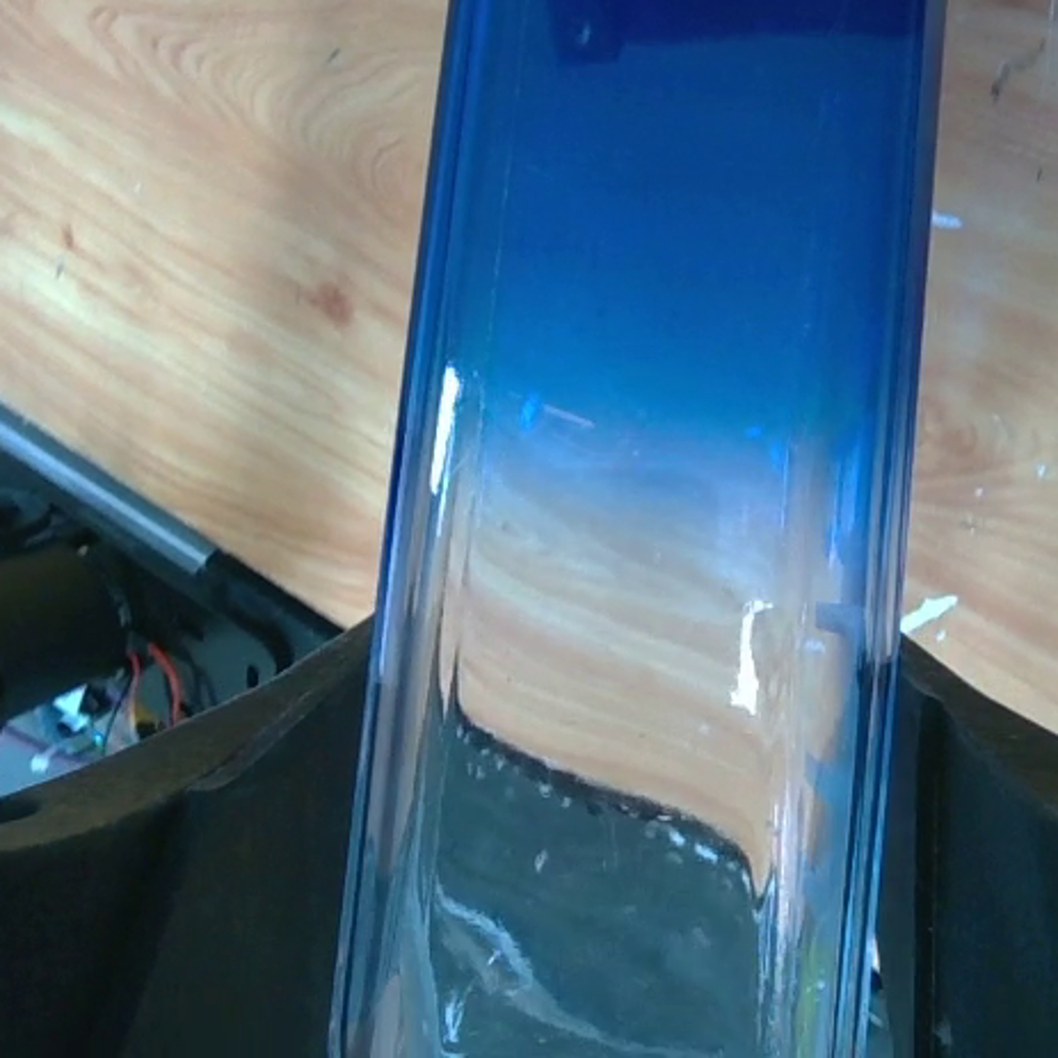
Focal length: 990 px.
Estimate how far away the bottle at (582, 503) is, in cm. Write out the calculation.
Physical size ~ 6.0 cm
Endpoints: (395, 487), (905, 532)
Apparent size = sqrt((905 - 395)**2 + (532 - 487)**2) = 512 px
Depth = focal length * physical size / apparent size = 990 * 6.0 / 512 = 11.6 cm
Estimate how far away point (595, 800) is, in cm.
11.2
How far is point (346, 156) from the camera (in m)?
0.307
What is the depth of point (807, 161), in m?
0.113
